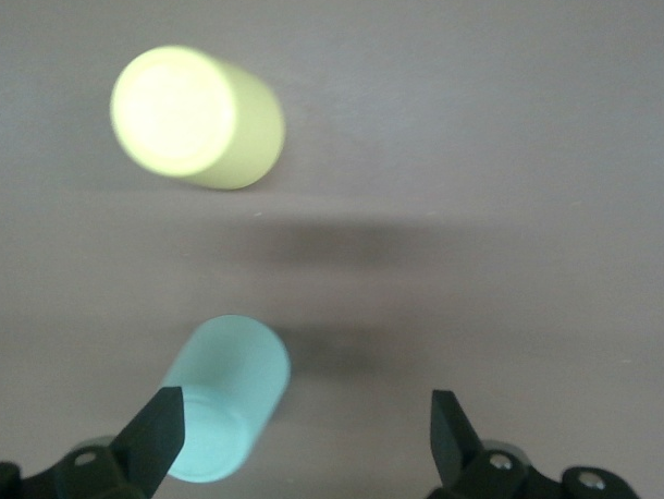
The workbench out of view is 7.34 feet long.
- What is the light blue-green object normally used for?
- Holding drinks.
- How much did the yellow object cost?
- Can't tell from the photo.
- Tell which is farther away: the mint cup at column 228, row 392 or the spot at column 456, row 218. Tell me briefly.
- The spot at column 456, row 218, by depth.
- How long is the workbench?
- The workbench is 7.34 feet long.
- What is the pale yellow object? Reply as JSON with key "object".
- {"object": "cup"}
- how far away is the yellow cup at column 195, row 117 from the camera in this shot
(Unit: centimetres) Tell me briefly.
- Approximately 18.7 cm.
